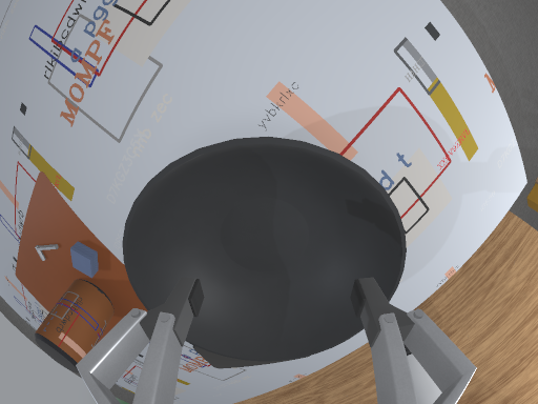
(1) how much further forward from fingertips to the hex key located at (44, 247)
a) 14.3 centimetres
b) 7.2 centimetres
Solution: b
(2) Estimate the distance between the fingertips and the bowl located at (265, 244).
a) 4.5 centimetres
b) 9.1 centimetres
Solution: b
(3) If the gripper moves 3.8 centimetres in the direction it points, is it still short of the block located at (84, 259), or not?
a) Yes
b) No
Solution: a
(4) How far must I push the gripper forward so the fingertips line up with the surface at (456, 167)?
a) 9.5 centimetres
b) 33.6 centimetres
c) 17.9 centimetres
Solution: a
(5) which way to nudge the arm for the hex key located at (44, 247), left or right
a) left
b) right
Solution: a
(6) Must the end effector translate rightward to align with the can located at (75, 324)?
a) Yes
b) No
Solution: b
